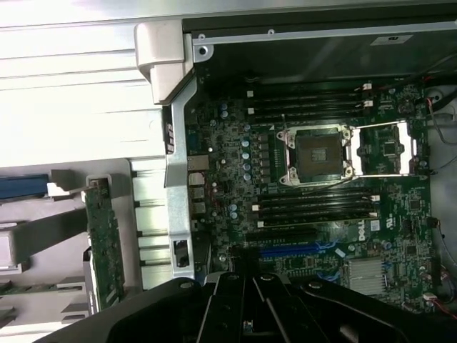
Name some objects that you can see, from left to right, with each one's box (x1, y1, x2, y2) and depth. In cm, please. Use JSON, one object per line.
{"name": "blue plastic part", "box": [0, 174, 49, 200], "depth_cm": 27.0}
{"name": "green computer motherboard", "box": [186, 79, 434, 312], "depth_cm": 35.2}
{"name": "blue plastic part", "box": [260, 240, 338, 258], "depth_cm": 34.7}
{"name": "blue plastic part", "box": [317, 271, 341, 282], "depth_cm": 34.9}
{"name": "silver heatsink", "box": [348, 257, 385, 295], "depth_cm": 35.1}

